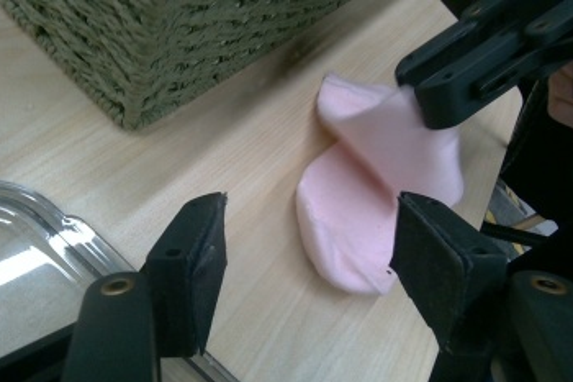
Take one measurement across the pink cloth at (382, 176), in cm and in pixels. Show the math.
True span: about 10.0 cm
Edge pixels: (356, 293), (402, 88)
Span in the image = sqrt((402 - 356)^2 + (293 - 88)^2) = 210 px
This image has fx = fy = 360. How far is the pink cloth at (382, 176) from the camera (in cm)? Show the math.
Distance from the camera = focal length * true span / span in the image = 360 * 10.0 / 210 = 17.1 cm
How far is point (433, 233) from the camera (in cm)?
8.0
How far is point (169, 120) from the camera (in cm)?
18.0
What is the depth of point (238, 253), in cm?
17.0
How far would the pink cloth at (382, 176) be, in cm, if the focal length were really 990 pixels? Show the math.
Distance from the camera = focal length * true span / span in the image = 990 * 10.0 / 210 = 47.1 cm
